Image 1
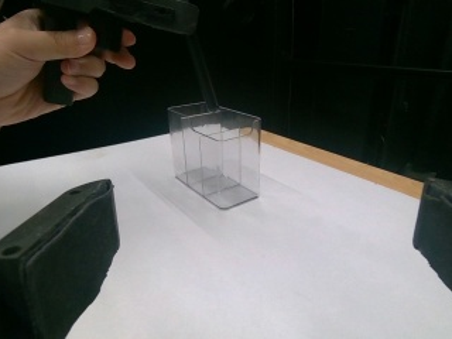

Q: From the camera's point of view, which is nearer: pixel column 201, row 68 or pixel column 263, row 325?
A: pixel column 263, row 325
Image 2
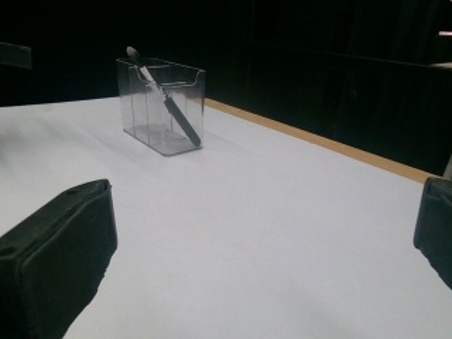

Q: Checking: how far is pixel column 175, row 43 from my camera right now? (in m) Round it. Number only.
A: 1.20
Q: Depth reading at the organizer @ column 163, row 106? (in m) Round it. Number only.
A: 0.36
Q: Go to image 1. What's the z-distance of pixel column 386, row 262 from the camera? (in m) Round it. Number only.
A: 0.27
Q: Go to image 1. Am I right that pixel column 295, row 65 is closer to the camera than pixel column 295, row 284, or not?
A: no
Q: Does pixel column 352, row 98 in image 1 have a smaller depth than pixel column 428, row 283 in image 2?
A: no
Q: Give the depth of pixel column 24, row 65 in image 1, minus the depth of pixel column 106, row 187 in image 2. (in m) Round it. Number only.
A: 0.17
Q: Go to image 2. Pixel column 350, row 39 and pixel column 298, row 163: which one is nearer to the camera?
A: pixel column 298, row 163
